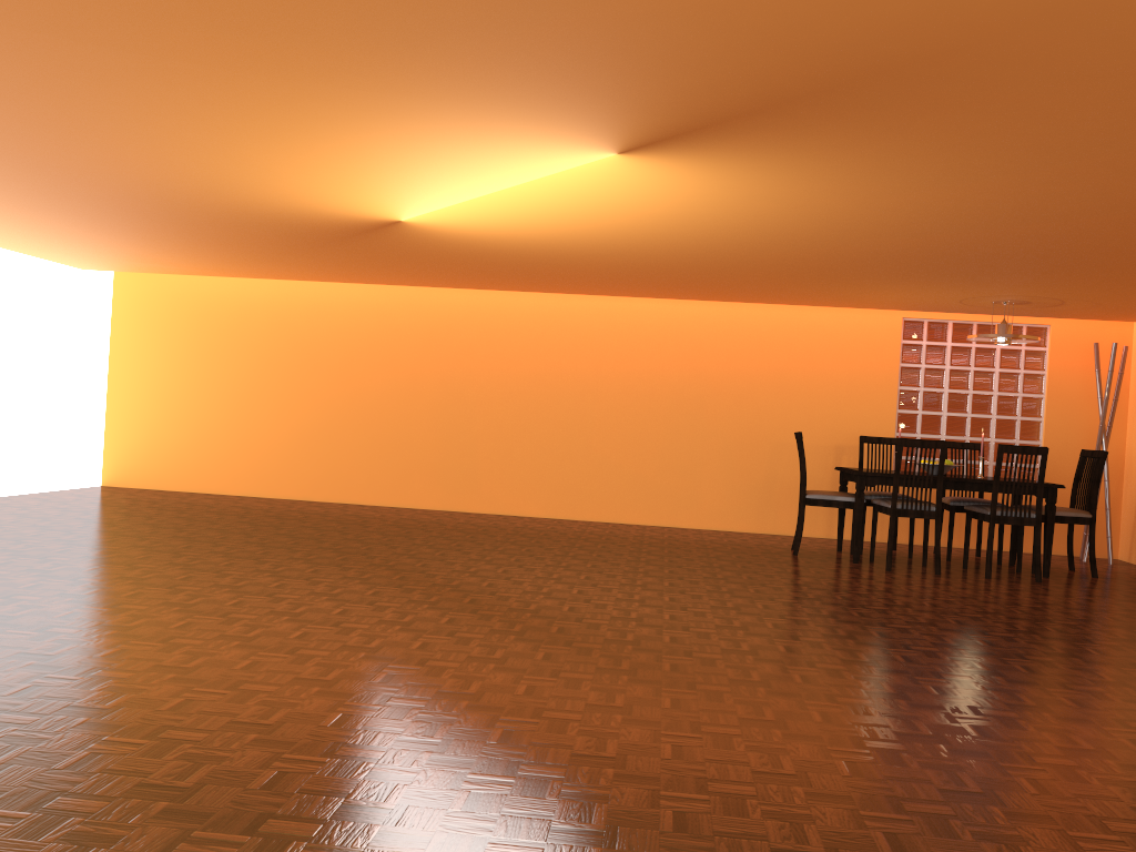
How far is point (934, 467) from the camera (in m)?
6.359
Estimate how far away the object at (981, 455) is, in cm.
636.9
